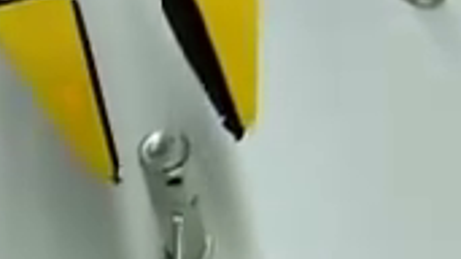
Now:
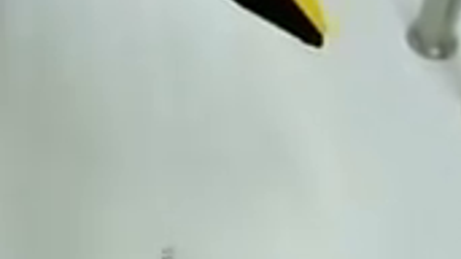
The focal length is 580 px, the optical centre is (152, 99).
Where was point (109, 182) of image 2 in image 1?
hidden
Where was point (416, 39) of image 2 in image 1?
out of view
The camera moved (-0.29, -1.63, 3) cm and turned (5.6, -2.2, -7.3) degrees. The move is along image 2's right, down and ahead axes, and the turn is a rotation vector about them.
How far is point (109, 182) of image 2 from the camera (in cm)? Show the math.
Same point in image 1: hidden, so can't triangulate
Depth by eye ≈ 21.5 cm
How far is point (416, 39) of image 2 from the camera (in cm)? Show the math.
Same point in image 1: out of view, so can't triangulate
Depth by eye ≈ 25.2 cm
